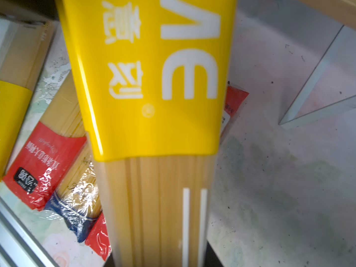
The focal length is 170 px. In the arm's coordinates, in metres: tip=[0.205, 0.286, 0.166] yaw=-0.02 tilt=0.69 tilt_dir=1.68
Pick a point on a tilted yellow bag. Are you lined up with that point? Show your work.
Tilted yellow bag: at (149, 85)
Spot straight below the gripper: (168, 197)
Error right in the picture ≈ 0.003 m
Error up in the picture ≈ 0.053 m
Picture right, in the arm's axes = (cos(yaw), sin(yaw)) = (cos(-0.02), sin(-0.02)) = (1.000, -0.020)
Picture up, in the arm's axes = (-sin(yaw), cos(yaw)) = (0.020, 1.000)
Move = error right × picture right + error up × picture up = 0.003 × (1.000, -0.020) + 0.053 × (0.020, 1.000) = (0.004, 0.053) m
New position = tip + move = (0.205, 0.286) + (0.004, 0.053) = (0.209, 0.339) m
Distance to move = √(0.004² + 0.053²) = 0.053 m
Lined up (within 0.02 m)? 0.053 ≥ 0.02, so no
